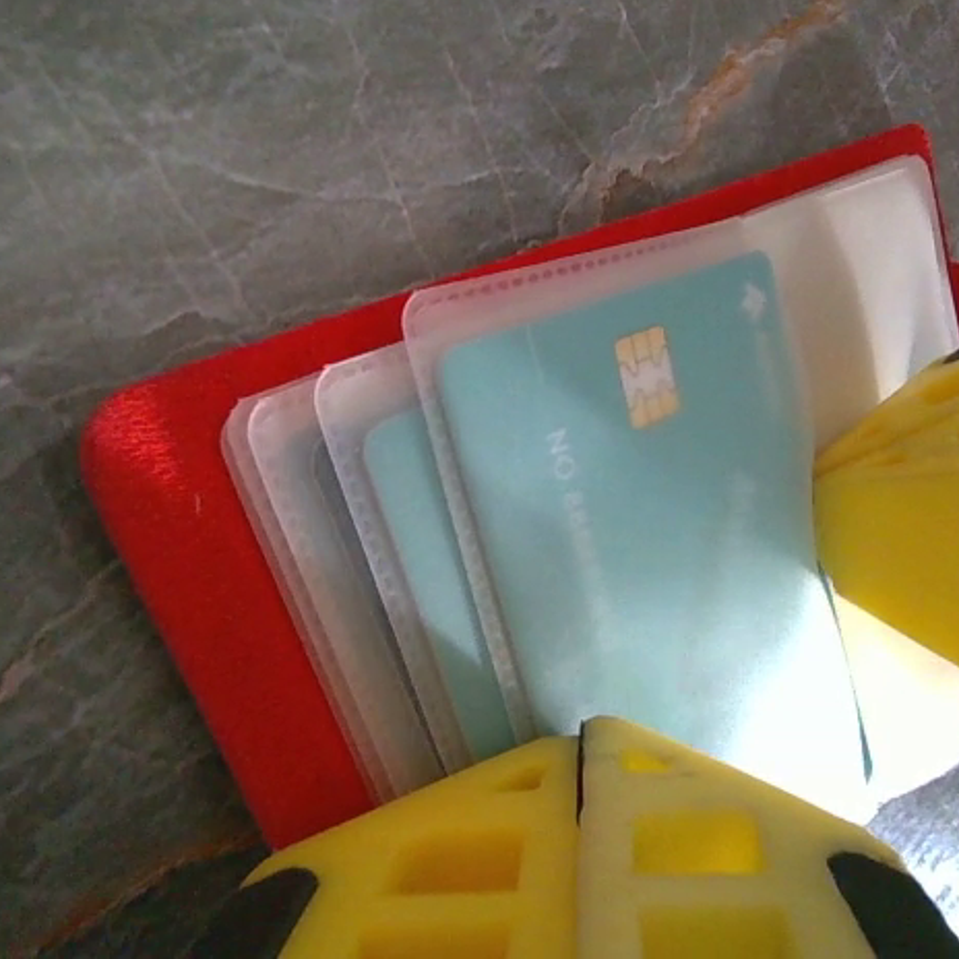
Quick one: left or right to back the gripper off from the teal card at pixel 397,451?
Answer: right
In the camera view, which way is the red card holder at pixel 153,468 from the teal card: left or right?
Answer: left
which way does the whitish translucent page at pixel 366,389 need to move to get to the red card holder at pixel 153,468? left or right?
Answer: left
